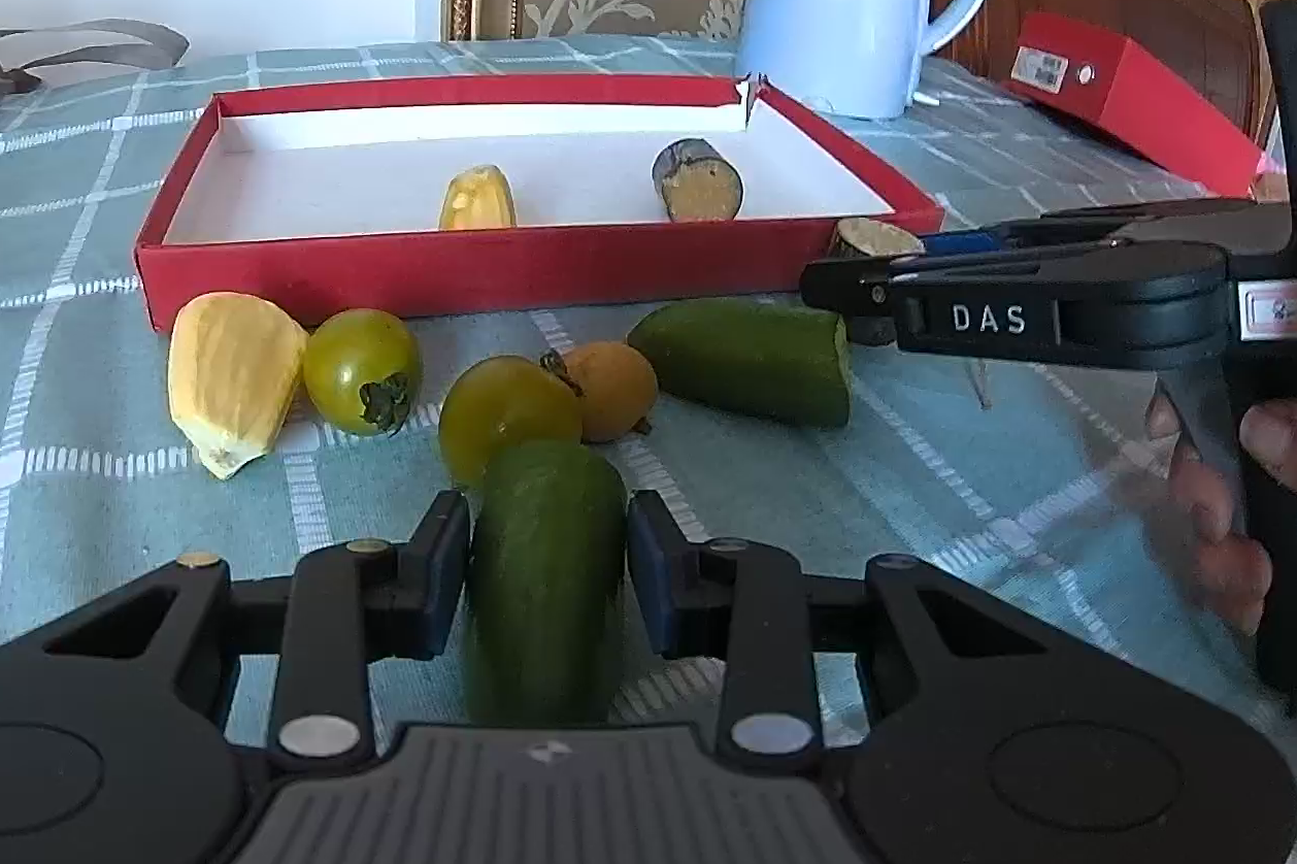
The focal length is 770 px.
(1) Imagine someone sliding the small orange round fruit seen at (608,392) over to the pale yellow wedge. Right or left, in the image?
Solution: left
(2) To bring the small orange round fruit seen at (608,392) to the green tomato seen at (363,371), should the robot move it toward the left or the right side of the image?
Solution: left
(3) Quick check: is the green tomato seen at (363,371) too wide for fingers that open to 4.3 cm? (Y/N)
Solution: N
